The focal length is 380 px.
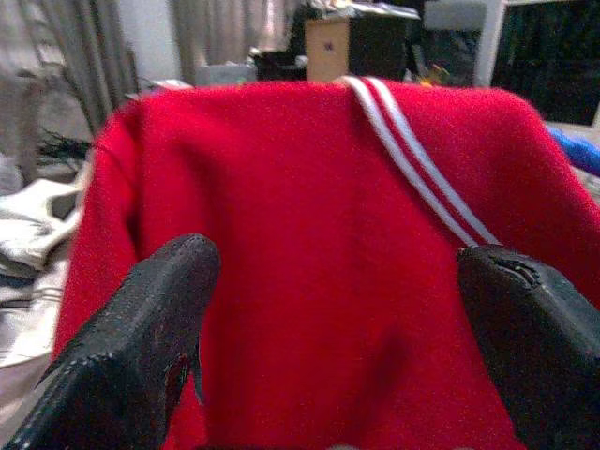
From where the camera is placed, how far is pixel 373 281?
13.6 centimetres

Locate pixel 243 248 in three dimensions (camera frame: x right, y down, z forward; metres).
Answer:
(-0.021, 0.008, 0.134)

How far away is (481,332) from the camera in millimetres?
87

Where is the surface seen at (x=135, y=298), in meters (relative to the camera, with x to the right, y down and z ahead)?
(-0.029, 0.013, 0.066)

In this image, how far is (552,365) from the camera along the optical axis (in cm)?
6.5

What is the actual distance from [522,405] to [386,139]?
8.3cm

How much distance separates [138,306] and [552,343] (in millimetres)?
71

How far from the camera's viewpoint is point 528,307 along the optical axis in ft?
0.234

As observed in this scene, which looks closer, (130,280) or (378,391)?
(130,280)

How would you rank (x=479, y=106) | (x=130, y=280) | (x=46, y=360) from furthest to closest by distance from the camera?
(x=46, y=360) > (x=479, y=106) > (x=130, y=280)

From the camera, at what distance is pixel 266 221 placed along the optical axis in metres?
0.134

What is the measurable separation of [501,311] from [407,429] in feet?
0.262

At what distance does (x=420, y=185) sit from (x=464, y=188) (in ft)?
0.047

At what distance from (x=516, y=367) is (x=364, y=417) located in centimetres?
8.3

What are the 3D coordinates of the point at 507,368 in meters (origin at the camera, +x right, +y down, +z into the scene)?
(0.041, 0.029, 0.076)

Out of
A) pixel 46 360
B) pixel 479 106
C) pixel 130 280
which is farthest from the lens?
pixel 46 360

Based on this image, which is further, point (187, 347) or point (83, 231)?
point (83, 231)

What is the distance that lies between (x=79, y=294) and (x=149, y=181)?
0.044 m

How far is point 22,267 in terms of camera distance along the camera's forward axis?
39.2cm

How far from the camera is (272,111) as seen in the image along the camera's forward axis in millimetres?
130

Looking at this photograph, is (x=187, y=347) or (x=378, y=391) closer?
(x=187, y=347)

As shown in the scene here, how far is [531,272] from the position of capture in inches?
2.97

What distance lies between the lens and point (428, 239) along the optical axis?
131mm
